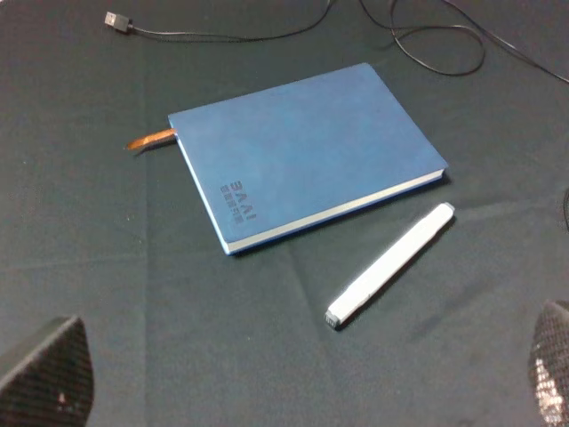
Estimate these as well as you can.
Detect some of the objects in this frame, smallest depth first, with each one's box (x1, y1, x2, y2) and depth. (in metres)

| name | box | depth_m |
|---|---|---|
| white marker pen | [325, 203, 454, 328] | 0.415 |
| blue notebook | [169, 64, 447, 254] | 0.462 |

